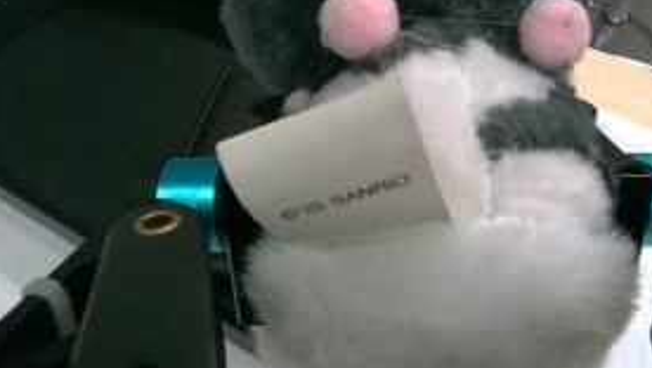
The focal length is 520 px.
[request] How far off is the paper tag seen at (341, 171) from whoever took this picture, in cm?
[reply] 7.5 centimeters
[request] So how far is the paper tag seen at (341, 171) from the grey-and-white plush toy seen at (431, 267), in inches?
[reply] 0.8 inches
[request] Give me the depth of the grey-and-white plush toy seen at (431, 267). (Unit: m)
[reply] 0.074 meters
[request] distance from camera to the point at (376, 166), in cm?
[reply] 7.3 centimeters
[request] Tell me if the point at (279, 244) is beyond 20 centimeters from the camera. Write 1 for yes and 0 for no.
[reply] 0
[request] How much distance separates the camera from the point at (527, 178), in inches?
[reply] 3.0 inches
